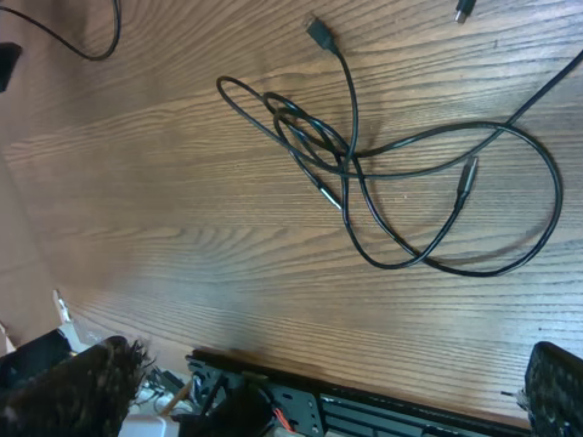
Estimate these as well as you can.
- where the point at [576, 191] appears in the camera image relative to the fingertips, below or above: Above.
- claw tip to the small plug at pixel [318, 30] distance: 0.31m.
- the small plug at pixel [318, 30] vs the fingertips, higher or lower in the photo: Higher.
